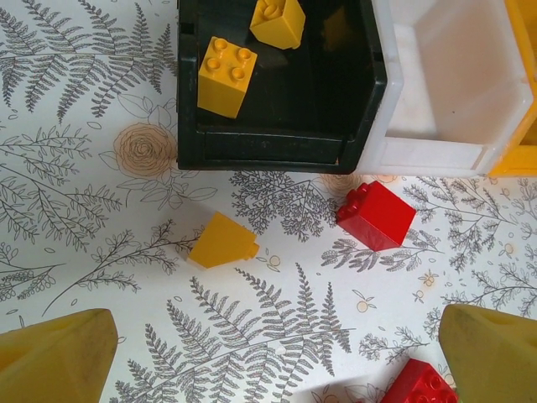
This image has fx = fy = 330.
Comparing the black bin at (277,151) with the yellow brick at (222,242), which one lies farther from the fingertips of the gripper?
The black bin
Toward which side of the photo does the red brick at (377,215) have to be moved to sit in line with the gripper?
Left
